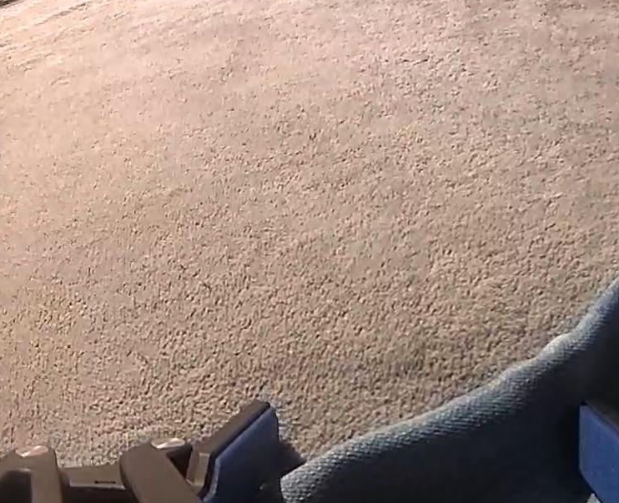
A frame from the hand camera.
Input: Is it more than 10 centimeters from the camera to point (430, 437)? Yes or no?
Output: Yes
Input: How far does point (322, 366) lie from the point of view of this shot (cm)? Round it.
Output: 17 centimeters
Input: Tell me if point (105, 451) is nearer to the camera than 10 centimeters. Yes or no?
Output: No
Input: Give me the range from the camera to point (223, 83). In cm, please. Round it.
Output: 32 centimeters
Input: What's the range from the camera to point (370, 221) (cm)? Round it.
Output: 22 centimeters
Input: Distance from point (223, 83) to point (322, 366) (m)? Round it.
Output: 0.19 meters
